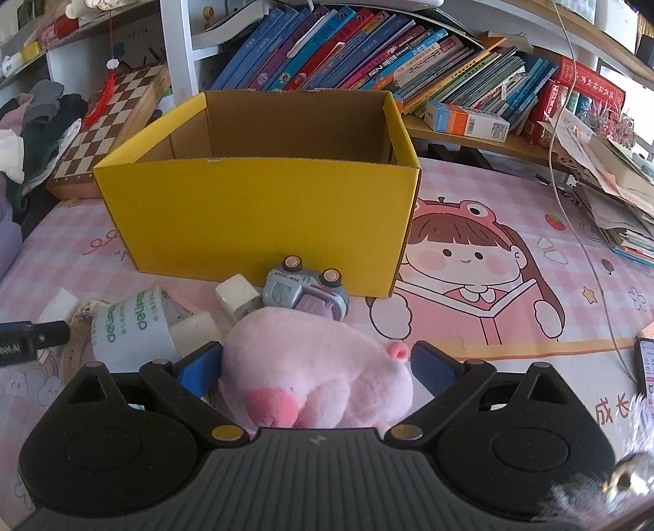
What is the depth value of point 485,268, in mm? 272
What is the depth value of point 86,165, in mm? 341
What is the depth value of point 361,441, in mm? 53
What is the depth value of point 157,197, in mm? 195
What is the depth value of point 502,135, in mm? 417
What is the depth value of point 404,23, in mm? 355
